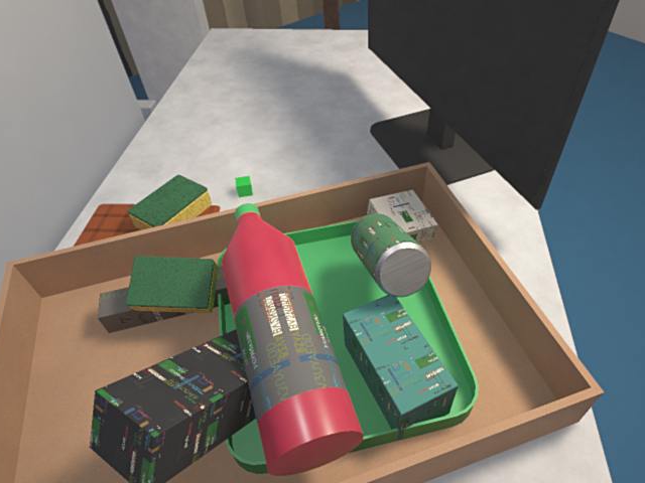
- 3D dist the spot at [175, 101] to the monitor at pixel [488, 83]: 687 millimeters
- range delta the monitor at pixel [488, 83] minus the spot at [380, 392]: 141 millimeters
- nearest pick (the sponge at pixel [172, 284], the can at pixel [390, 256]): the can
- distant one of the spot at [119, 239], the spot at [421, 160]: the spot at [421, 160]
